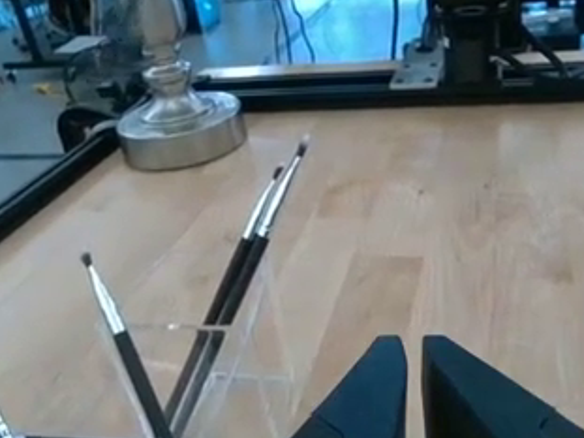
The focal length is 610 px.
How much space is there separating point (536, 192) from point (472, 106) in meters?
0.226

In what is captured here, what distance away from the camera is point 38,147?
3.433 m

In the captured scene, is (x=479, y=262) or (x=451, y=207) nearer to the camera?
(x=479, y=262)

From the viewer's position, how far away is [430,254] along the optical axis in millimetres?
429

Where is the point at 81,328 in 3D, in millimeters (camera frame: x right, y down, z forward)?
(-141, 74, 420)

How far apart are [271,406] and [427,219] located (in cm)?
21.6

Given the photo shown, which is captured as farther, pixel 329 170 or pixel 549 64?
pixel 549 64

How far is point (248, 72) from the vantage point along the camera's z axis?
84.2 centimetres

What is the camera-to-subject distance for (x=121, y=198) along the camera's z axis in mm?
605

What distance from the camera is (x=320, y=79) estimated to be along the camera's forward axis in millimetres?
772

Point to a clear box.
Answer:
(192, 399)

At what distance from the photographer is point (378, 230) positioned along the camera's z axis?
18.56 inches

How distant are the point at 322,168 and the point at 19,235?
281mm

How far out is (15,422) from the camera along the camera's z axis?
13.77 inches

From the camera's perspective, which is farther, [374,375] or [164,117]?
[164,117]

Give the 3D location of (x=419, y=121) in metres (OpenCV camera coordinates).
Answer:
(0.142, -0.107, 0.669)

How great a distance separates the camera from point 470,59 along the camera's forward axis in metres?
0.652

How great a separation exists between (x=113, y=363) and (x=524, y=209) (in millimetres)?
319
